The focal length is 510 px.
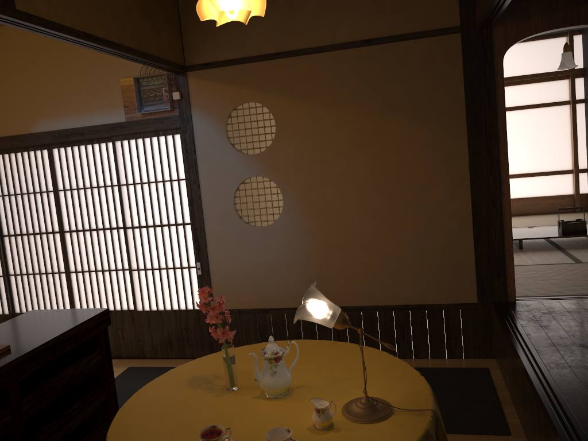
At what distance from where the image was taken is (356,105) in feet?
12.8

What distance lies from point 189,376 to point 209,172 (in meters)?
2.11

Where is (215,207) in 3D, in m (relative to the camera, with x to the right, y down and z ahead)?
(-0.65, 0.02, 4.25)

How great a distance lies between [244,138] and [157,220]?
5.08 ft

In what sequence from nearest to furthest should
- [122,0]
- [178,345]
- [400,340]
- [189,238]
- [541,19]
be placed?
[122,0], [541,19], [400,340], [178,345], [189,238]

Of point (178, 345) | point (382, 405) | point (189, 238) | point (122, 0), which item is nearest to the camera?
point (382, 405)

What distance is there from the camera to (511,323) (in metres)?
3.38

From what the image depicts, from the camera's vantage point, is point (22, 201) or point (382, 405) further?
point (22, 201)

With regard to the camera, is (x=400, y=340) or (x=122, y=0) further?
(x=400, y=340)

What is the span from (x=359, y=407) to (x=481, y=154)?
2410mm

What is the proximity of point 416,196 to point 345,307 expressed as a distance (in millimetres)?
1056

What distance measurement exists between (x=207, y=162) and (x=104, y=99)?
1.06 metres

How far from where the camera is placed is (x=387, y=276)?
399cm

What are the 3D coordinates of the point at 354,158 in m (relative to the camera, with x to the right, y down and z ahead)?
(0.46, -0.36, 3.94)

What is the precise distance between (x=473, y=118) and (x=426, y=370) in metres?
1.89

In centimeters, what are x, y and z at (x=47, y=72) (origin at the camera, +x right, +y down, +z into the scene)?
(-216, -116, 445)

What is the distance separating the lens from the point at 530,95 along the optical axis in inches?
448

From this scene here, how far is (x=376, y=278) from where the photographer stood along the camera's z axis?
4.02 meters

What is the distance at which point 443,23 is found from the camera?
12.1 feet

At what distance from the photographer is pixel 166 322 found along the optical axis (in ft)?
14.8

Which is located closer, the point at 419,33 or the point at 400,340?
the point at 419,33

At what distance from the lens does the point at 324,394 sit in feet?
6.93

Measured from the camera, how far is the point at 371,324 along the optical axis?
13.3 ft
